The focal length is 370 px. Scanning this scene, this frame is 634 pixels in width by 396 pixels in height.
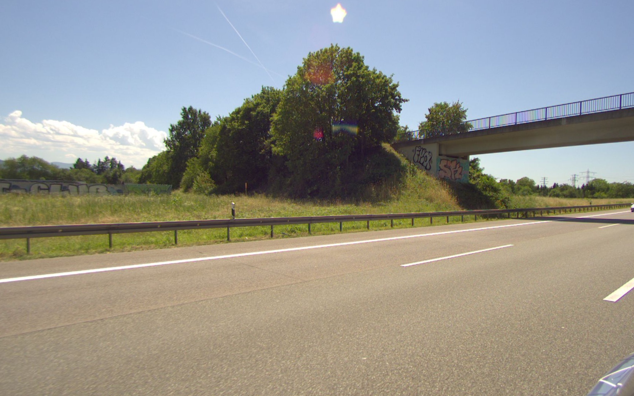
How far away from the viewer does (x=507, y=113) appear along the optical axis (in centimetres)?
3233

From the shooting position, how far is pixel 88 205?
21.5m

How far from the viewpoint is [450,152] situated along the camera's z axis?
40.0 metres

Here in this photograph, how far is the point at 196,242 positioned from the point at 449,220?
1745 cm

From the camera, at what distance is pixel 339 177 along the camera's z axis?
1535 inches

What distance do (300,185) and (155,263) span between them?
30.8 metres

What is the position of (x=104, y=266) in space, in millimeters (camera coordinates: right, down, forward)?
(-4668, 1442, 8096)

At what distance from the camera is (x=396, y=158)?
3963 cm

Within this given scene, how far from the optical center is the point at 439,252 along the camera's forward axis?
33.5 ft

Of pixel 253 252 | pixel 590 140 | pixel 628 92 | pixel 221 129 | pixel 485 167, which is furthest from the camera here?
pixel 221 129

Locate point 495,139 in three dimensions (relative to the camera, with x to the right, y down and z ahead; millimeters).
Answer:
(16846, -5282, 34849)

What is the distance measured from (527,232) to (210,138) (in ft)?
204

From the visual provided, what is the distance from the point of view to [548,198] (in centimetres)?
4570

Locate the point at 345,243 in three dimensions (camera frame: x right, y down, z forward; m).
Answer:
(0.94, 1.45, 12.36)

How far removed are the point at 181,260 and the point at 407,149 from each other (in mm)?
36009

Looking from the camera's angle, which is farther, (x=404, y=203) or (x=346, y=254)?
(x=404, y=203)

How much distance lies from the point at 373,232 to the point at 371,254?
610cm

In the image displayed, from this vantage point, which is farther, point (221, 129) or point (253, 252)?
point (221, 129)

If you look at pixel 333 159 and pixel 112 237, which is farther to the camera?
pixel 333 159

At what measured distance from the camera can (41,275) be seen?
754 centimetres

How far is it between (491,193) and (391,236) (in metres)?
28.8

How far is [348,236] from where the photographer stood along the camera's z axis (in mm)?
14617

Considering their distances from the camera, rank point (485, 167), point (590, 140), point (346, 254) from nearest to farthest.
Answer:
point (346, 254) → point (590, 140) → point (485, 167)
